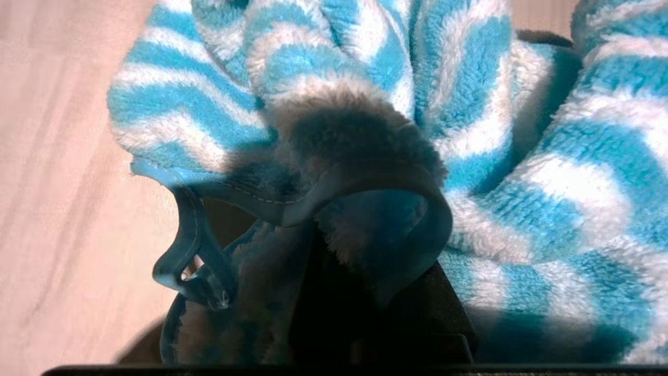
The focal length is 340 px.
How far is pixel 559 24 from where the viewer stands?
0.628 feet

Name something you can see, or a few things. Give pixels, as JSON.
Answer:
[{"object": "cloth", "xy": [469, 104]}]
